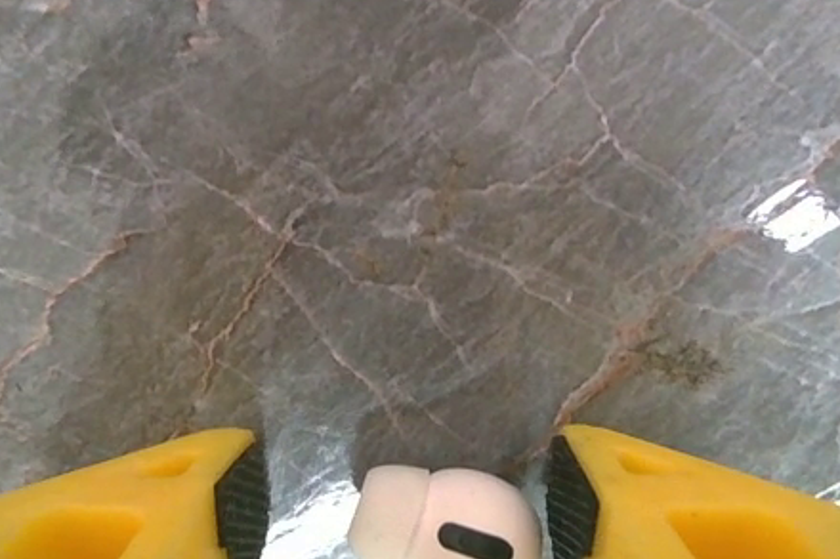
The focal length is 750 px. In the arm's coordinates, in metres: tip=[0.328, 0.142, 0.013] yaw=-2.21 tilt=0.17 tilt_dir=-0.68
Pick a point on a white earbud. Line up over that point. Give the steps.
White earbud: at (459, 529)
Where the gripper would land: (407, 459)
Offset right in the image ≈ 0.006 m
Offset up in the image ≈ -0.001 m
Image right, in the arm's axes = (cos(yaw), sin(yaw)) = (cos(-2.21), sin(-2.21)) = (-0.597, -0.803)
Image up, in the arm's axes = (-sin(yaw), cos(yaw)) = (0.803, -0.597)
Move = offset right * image right + offset up * image up = 0.006 * (-0.597, -0.803) + (-0.001) * (0.803, -0.597) = (-0.004, -0.004) m
New position = tip + move = (0.328, 0.142) + (-0.004, -0.004) = (0.324, 0.138) m
Length of the move = sqrt((-0.004)^2 + (-0.004)^2) = 0.006 m
Lined up before the move (within 0.02 m)? 0.006 < 0.02, so yes
